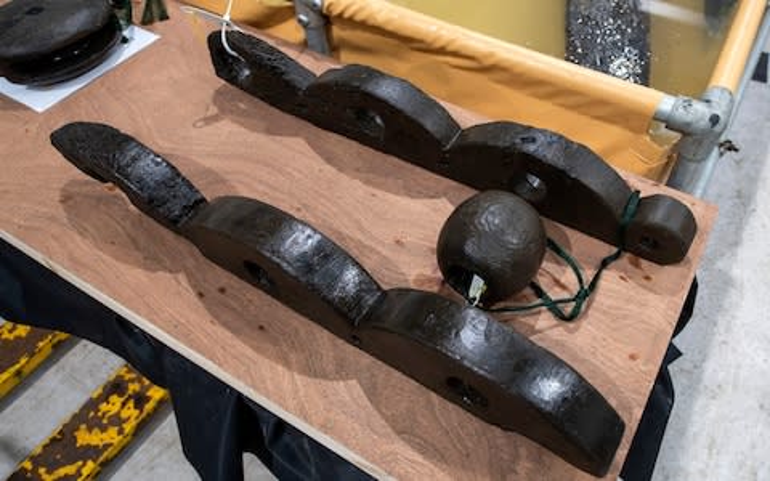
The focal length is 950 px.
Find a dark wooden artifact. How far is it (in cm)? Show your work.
Location: (364, 307)
Opposite edges: (56, 133), (615, 446)
Size in pixels = sqrt((615 - 56)^2 + (446 - 133)^2) = 641 px
Actual size: about 73.5 cm
Distance = focal length * actual size / size in pixels = 950 * 73.5 / 641 = 108.9 cm
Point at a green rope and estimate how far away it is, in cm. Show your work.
Location: (578, 274)
Opposite edges: (507, 313), (639, 199)
Size in pixels = sqrt((639 - 507)^2 + (313 - 199)^2) = 174 px
Actual size: about 21.0 cm
Distance = focal length * actual size / size in pixels = 950 * 21.0 / 174 = 114.7 cm
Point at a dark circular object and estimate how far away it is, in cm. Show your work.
Location: (491, 244)
Opposite edges: (445, 278), (536, 212)
Size in pixels = sqrt((536 - 445)^2 + (278 - 212)^2) = 112 px
Actual size: about 13.1 cm
Distance = focal length * actual size / size in pixels = 950 * 13.1 / 112 = 111.1 cm
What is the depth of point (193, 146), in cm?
136.8
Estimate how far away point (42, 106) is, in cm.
144.0
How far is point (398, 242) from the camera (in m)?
1.231
